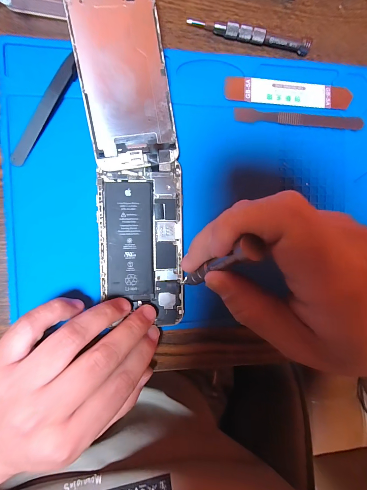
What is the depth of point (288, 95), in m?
0.207
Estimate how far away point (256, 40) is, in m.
0.196
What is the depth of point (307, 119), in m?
0.210
